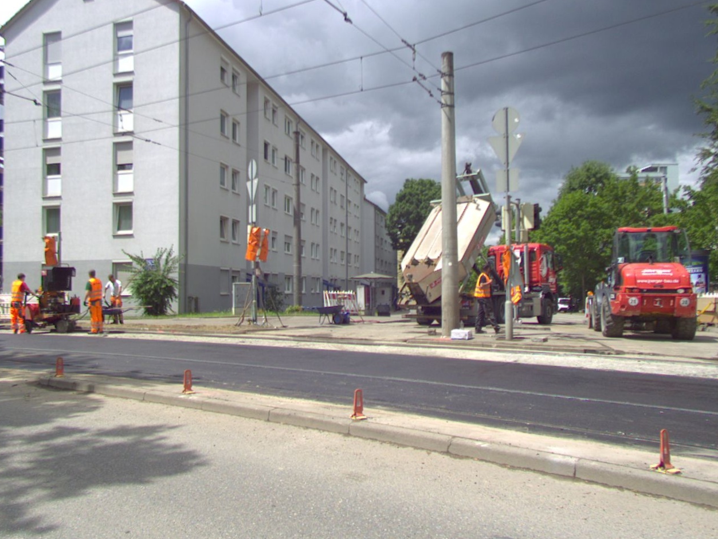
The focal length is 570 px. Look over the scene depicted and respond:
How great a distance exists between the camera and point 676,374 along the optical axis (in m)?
8.93

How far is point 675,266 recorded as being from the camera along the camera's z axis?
44.8ft

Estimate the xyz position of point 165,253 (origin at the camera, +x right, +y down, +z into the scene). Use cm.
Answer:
(-876, -73, 2510)

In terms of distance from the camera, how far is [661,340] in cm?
1379

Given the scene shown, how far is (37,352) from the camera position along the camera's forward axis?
12009 millimetres

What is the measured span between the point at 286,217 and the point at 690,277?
29.7 m

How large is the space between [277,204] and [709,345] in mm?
29243

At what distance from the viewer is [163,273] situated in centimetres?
2263

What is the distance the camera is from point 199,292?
26.9 m

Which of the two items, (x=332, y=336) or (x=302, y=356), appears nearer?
(x=302, y=356)

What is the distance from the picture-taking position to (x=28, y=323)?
1627 centimetres

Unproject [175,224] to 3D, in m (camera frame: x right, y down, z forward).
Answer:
(-8.28, -1.97, 25.12)

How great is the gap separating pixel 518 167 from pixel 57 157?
75.3 feet

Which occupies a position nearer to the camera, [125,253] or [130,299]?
[130,299]

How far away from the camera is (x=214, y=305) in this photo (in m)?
28.6

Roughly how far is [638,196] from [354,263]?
2788cm

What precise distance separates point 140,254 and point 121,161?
175 inches

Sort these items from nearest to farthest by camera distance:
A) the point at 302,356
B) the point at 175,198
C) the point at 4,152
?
the point at 302,356, the point at 175,198, the point at 4,152

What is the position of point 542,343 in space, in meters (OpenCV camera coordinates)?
(3.81, 1.51, 12.44)

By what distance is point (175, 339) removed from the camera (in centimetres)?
1526

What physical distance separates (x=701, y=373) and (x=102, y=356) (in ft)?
35.3

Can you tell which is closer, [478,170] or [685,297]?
[685,297]

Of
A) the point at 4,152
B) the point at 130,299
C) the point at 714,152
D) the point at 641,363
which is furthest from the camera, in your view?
the point at 714,152
